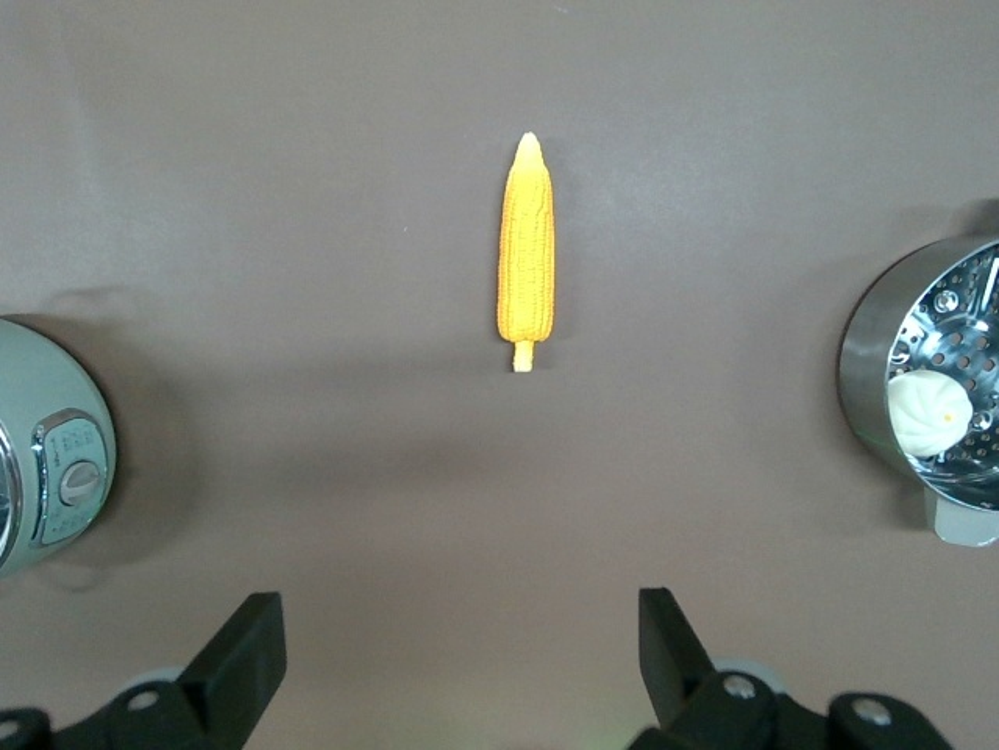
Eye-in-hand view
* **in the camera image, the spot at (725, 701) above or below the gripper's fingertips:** Below
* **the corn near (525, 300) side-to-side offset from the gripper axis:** Right by 3 centimeters
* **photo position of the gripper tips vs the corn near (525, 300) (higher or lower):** Lower
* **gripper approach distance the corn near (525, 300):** 38 centimeters
